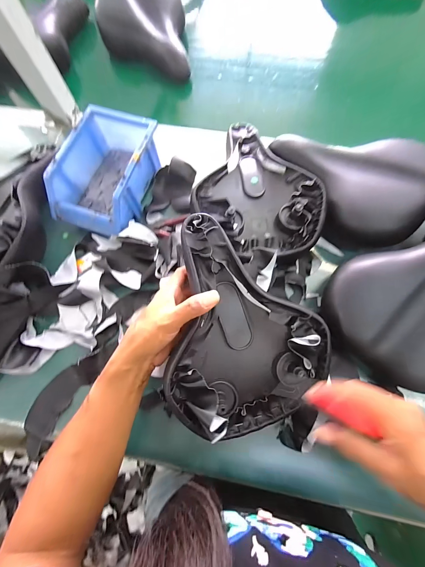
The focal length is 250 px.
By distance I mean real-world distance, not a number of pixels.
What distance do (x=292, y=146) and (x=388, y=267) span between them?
0.765 ft

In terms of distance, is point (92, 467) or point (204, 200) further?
point (204, 200)

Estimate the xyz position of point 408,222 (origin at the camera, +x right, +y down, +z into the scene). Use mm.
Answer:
(267, -84, 336)

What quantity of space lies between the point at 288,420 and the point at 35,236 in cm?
42.9

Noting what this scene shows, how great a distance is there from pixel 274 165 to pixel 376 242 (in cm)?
18.5

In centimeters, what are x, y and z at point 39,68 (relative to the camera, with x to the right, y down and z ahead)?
(-27.0, -33.5, 38.4)

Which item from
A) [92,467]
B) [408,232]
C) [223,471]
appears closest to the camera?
[92,467]

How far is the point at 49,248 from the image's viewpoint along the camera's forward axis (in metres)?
0.385

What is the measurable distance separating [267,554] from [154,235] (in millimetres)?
353

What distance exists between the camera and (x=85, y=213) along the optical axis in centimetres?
36.8

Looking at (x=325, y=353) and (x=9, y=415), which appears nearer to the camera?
(x=325, y=353)

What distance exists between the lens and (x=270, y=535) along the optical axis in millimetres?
180

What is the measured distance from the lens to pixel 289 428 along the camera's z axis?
31.0 cm

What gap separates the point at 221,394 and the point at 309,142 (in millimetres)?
386

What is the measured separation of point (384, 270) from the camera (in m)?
0.299

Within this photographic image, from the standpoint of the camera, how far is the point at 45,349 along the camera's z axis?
1.132ft

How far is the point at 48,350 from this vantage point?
13.67 inches

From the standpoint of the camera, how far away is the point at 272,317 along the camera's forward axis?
0.270 m

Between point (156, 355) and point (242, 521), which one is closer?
point (242, 521)

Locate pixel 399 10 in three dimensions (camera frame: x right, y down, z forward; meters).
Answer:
(0.490, -0.717, 0.645)

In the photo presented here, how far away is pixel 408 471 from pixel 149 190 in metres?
0.461

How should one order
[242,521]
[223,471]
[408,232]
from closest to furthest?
[242,521] < [223,471] < [408,232]

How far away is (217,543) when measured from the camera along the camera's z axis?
6.58 inches
